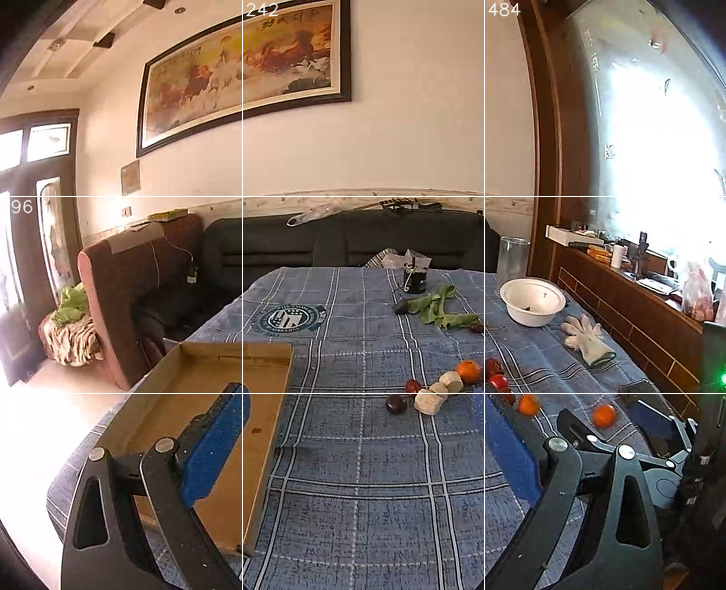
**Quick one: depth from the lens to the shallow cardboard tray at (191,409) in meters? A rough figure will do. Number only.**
0.3

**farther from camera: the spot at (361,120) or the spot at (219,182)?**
spot at (219,182)

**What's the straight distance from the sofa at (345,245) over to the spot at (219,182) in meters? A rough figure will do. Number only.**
1.1

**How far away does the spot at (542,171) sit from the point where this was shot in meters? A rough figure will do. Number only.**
1.2

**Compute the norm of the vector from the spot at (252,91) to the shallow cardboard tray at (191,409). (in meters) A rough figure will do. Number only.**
2.0

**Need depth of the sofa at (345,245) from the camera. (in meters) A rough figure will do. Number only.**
1.5

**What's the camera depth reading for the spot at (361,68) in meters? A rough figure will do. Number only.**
1.3

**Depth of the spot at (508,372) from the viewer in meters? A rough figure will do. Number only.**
0.4

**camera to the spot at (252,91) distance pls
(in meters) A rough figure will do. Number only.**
1.4

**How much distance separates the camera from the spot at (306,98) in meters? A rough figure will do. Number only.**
1.4

